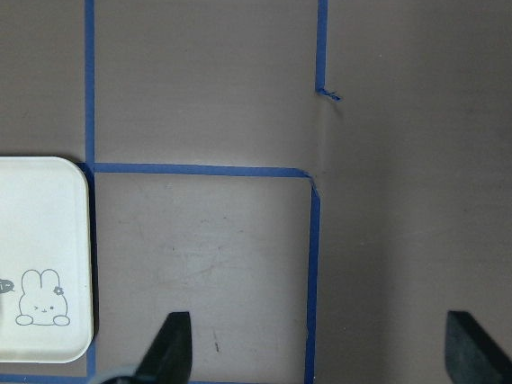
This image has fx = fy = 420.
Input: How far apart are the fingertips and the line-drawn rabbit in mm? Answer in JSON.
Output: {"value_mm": 413}
